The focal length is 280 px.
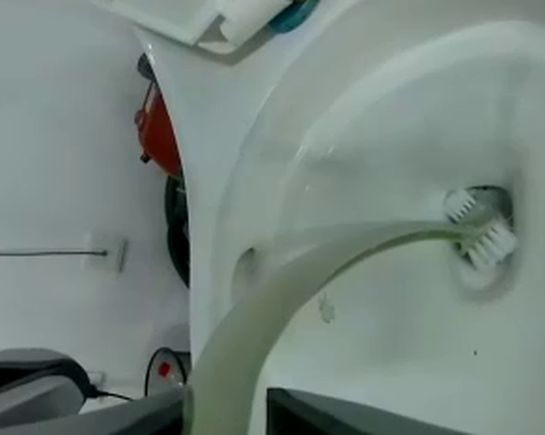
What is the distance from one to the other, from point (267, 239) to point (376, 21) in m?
0.20

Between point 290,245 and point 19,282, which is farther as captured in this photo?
point 19,282

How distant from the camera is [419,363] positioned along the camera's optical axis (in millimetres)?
208

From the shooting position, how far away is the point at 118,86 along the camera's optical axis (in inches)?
26.30

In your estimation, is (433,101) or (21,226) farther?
(21,226)

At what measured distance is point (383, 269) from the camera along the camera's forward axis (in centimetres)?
26.5

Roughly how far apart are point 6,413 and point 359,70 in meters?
0.31

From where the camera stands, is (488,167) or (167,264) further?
(167,264)

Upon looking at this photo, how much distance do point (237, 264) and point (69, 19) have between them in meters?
0.82

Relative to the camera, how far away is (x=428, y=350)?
0.21 metres

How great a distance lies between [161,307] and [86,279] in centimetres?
20.4

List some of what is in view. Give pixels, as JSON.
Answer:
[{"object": "toilet brush", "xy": [230, 368]}]

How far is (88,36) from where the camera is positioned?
61.0cm

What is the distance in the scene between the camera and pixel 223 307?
21.7 centimetres

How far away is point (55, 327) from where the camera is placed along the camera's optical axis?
19.43 inches

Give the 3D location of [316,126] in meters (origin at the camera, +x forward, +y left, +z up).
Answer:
(0.261, -0.041, 0.085)

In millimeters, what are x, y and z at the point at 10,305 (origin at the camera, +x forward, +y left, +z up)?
(436, 558, -172)

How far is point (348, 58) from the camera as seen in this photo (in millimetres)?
214
